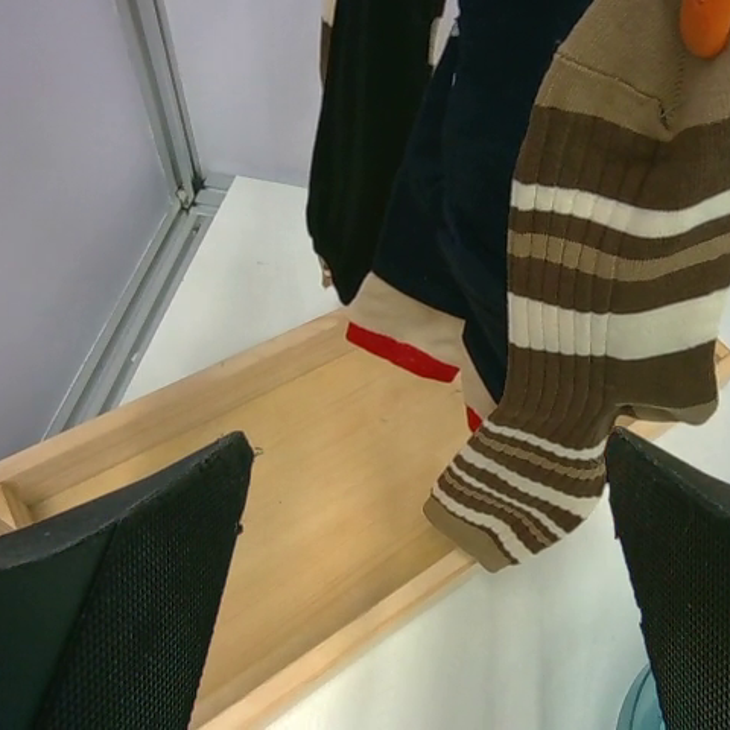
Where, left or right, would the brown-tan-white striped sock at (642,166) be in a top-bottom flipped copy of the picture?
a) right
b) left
a)
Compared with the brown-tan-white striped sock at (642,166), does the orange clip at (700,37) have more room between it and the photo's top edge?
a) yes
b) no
b)
